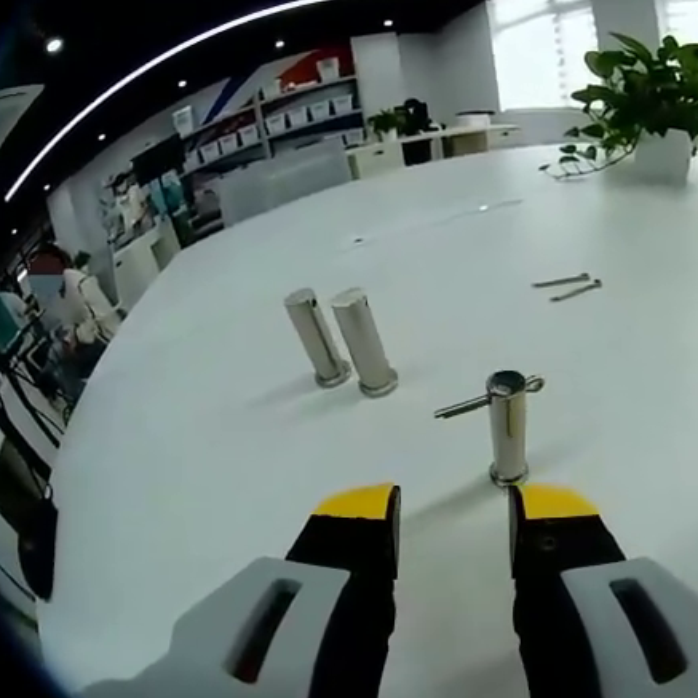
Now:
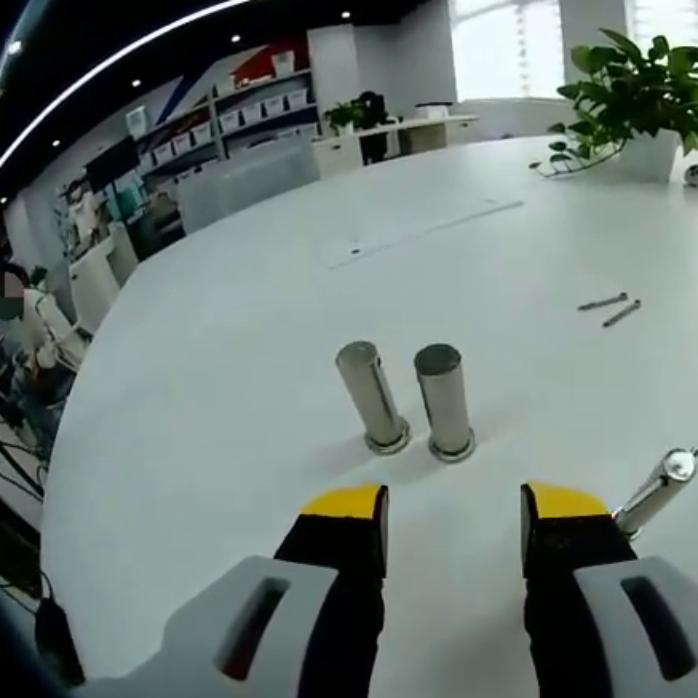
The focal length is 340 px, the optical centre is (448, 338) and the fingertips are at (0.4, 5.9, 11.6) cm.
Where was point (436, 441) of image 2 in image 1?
[363, 380]
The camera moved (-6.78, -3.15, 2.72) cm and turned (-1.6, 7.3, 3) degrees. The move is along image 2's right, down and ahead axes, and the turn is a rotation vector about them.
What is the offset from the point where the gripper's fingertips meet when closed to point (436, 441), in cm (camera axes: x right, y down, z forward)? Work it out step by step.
Same point in image 1: (363, 380)
Lens distortion: small
Without the rotation = (363, 380) rotated by (1.6, -7.3, -3) degrees = (318, 378)
Shift in x = 318 - 436 = -118 px
Pixels from centre = 318 - 448 = -130 px
Depth = (focal length * move right - pixels from centre * move ahead) / shift = (340 * (-6.78) - (-130) * 2.72) / (-118) = (-2305.2 - (-353.6)) / (-118) = -1951.6 / (-118) = 16.5 cm
Right of the camera: about -0.6 cm
Down from the camera: about 5.2 cm
From the fingertips = (right, down, depth) - fingertips = (-0.6, 5.2, 16.5) - (0.4, 5.9, 11.6) = (-1.0, -0.7, 4.9) cm
Between the fingers? no
